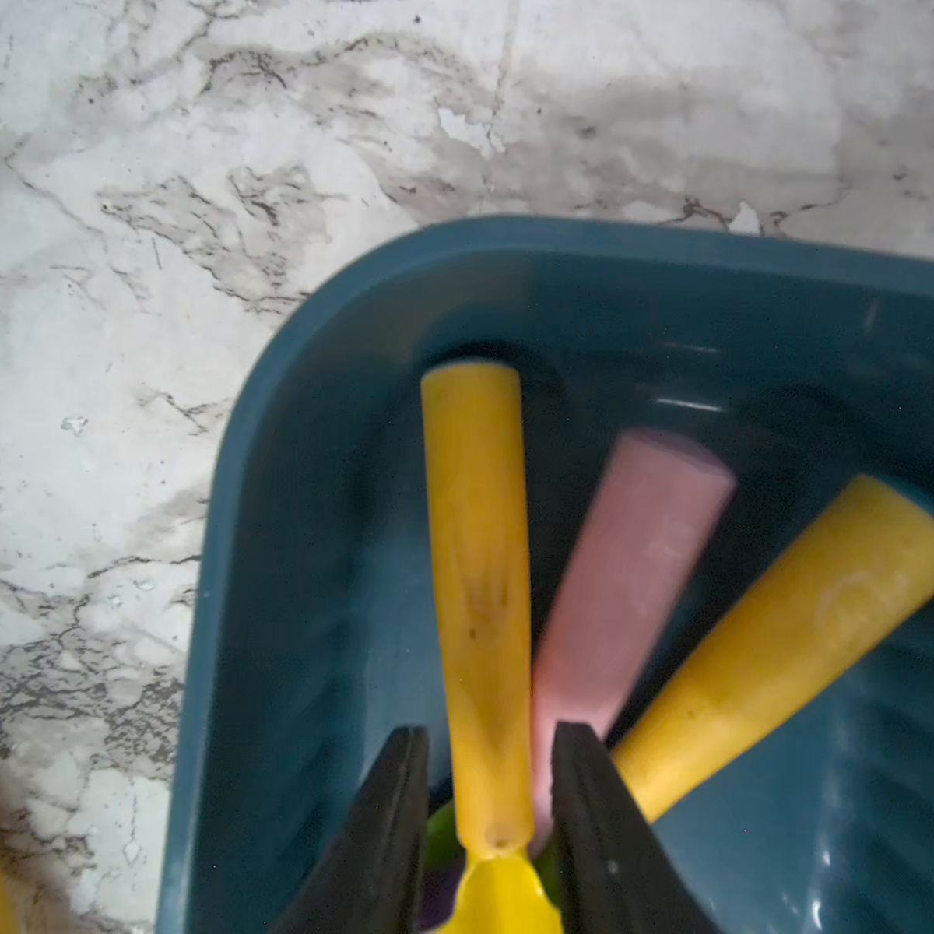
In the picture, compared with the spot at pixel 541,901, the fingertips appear higher.
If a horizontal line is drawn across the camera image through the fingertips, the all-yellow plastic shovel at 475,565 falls above it.
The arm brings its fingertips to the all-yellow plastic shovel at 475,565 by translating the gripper 0.001 m left, 0.014 m up and 0.036 m forward.
